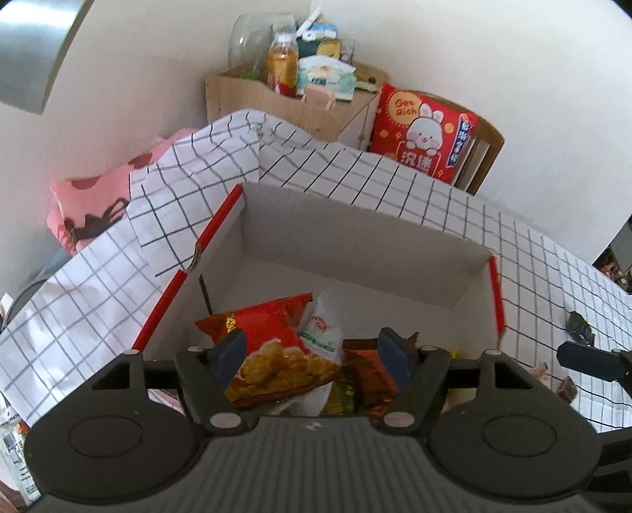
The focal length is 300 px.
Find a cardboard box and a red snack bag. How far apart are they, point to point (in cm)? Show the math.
Cardboard box: pixel (273, 243), depth ≈ 33.5 cm
Red snack bag: pixel (277, 369), depth ≈ 18.8 cm
Difference across the image ≈ 9.7 cm
Depth difference = 33.5 - 18.8 = 14.7 cm
Total distance = sqrt(difference across the image^2 + depth difference^2) = sqrt(9.7^2 + 14.7^2) = 17.6 cm
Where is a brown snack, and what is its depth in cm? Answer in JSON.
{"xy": [376, 390], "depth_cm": 23.9}
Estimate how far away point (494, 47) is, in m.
0.663
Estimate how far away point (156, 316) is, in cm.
18.3
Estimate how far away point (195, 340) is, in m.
0.259
